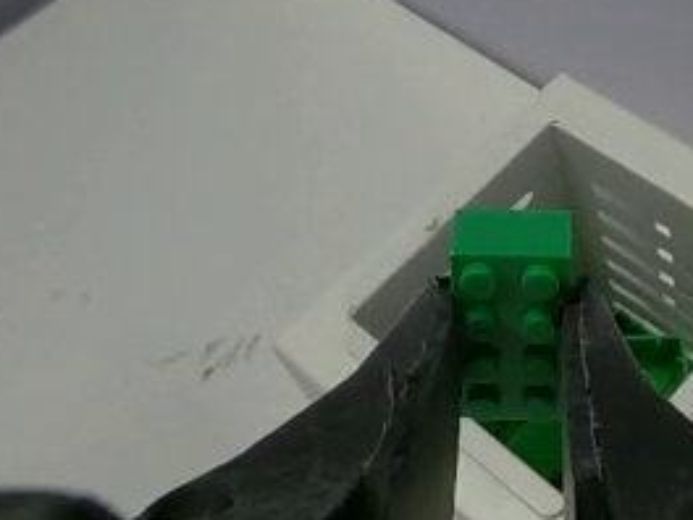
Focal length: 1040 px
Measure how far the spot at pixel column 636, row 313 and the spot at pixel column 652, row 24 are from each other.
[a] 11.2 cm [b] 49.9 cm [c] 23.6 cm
[a] 11.2 cm
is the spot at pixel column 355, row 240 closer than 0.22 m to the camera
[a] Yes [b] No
[b] No
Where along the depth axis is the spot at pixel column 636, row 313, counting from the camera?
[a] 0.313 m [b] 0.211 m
[a] 0.313 m
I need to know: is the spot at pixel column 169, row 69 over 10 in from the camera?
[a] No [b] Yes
[b] Yes
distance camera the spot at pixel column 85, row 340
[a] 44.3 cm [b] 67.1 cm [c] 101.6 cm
[a] 44.3 cm
